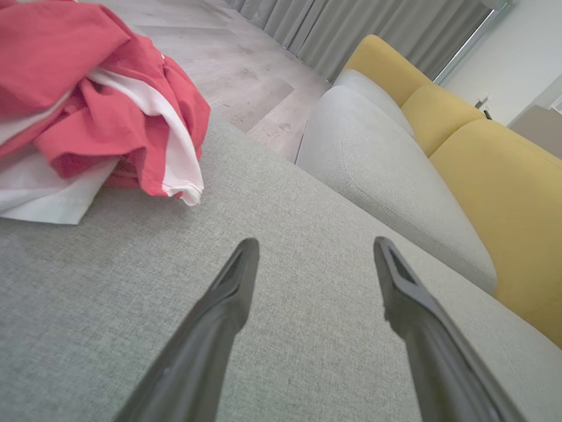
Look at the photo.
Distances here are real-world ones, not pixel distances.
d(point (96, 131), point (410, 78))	2.857 meters
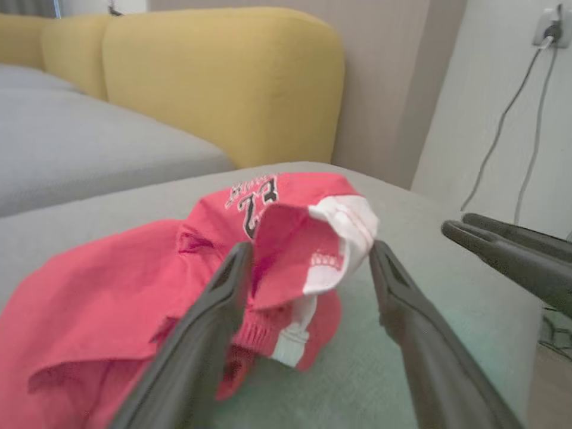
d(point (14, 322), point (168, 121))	1.011 meters
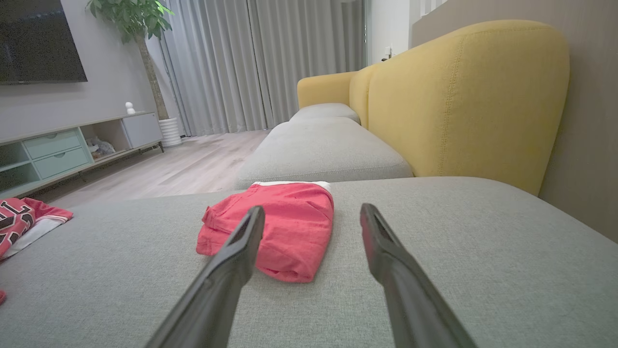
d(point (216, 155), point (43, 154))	1.297 meters
